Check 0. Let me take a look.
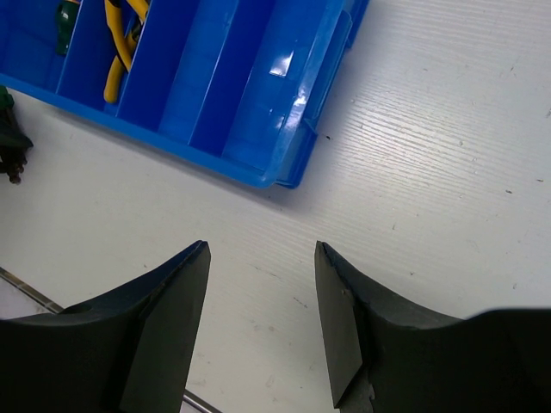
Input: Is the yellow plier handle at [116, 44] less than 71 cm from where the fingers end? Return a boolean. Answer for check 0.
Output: True
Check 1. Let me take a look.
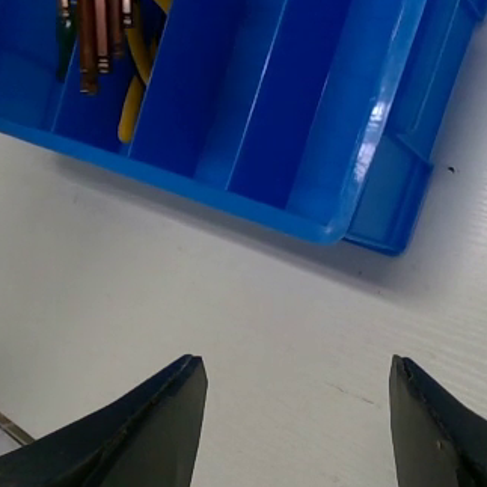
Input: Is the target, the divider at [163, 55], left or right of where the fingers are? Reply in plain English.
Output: Left, judging by the image.
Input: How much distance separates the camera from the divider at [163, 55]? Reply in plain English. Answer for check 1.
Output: The camera is 36.1 cm from the divider at [163, 55].
